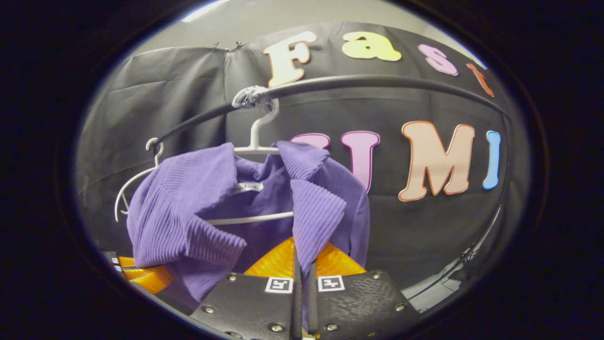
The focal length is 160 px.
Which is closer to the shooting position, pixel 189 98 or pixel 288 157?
pixel 288 157

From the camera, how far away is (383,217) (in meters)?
0.491

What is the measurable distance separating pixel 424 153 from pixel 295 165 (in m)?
0.454

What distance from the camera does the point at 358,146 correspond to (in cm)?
47.1

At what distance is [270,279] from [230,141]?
0.645 m

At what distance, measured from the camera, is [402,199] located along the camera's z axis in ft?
1.454

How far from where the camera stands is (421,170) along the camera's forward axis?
386mm

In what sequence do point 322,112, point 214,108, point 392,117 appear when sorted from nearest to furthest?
point 214,108 → point 392,117 → point 322,112

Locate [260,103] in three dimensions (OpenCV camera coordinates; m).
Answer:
(-0.055, -0.103, 0.169)

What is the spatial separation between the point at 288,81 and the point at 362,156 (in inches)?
17.50

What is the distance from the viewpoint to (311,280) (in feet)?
0.219

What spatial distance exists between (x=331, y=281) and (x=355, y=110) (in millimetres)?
523

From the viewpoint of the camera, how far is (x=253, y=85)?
55.2 cm

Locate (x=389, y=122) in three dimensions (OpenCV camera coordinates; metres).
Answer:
(0.282, -0.190, 0.408)

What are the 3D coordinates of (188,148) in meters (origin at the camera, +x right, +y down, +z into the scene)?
(-0.444, -0.113, 0.448)

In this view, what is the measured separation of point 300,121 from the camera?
0.535 metres

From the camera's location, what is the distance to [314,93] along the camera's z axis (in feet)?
1.608

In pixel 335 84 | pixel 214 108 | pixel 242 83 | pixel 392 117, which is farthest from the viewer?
pixel 242 83

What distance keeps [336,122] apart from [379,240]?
55.8 cm

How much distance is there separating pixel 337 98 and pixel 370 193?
397 mm

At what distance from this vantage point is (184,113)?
410 mm

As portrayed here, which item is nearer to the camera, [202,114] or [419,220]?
[202,114]

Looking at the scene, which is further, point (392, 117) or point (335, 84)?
point (392, 117)
